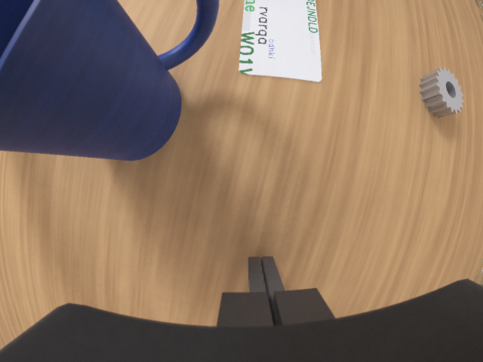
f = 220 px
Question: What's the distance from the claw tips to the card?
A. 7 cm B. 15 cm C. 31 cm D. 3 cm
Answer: B

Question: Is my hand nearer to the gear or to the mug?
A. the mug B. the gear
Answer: A

